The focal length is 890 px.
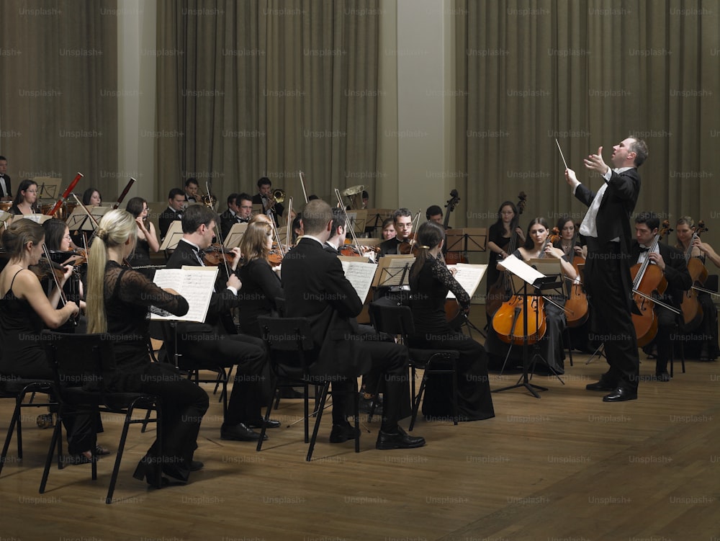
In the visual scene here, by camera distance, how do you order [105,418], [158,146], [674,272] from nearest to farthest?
[105,418], [674,272], [158,146]

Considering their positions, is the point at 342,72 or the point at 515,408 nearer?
the point at 515,408

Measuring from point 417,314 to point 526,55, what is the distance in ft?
24.6

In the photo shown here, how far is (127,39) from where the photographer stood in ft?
44.1

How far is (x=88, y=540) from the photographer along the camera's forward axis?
3150 millimetres

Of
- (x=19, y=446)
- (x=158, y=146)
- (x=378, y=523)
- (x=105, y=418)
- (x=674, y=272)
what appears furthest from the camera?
(x=158, y=146)

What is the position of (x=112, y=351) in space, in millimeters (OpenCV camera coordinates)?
(-1003, 327, 3629)

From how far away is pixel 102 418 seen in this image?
17.5 feet

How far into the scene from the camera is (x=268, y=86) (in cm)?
1312

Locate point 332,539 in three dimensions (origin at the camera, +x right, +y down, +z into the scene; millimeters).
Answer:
(-98, 947, 3156)

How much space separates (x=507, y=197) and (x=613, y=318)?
6.33 meters

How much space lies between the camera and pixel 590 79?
1138 cm

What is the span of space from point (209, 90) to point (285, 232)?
16.5ft

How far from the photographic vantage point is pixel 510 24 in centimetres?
1177

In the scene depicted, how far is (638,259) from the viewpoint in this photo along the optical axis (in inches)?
273

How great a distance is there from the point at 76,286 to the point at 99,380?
7.74ft

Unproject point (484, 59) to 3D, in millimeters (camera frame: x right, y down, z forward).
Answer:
(1669, -2818, 11953)

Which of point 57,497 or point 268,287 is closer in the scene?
point 57,497

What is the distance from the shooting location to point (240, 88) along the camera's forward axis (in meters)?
13.3

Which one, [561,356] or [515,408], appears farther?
[561,356]

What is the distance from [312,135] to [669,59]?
16.2 feet

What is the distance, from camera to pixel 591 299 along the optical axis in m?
5.97

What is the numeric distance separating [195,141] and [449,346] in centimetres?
949
